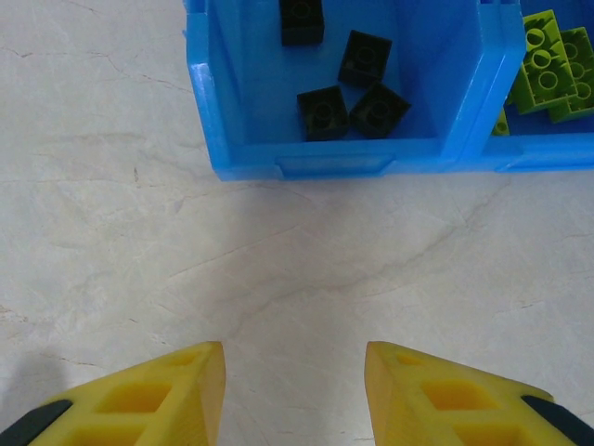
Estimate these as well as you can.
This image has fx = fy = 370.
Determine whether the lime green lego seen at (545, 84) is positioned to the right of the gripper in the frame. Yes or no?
Yes.
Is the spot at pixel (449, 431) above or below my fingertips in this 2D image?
The spot at pixel (449, 431) appears below the fingertips in the 2D image.
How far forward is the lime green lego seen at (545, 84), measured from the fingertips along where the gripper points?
That'd be 0.207 meters.
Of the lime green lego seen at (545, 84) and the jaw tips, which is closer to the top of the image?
The lime green lego seen at (545, 84) is nearer the top of the image than the jaw tips.
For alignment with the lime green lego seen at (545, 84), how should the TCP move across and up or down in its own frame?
You'd move 0.181 meters to the right and 0.049 meters up.
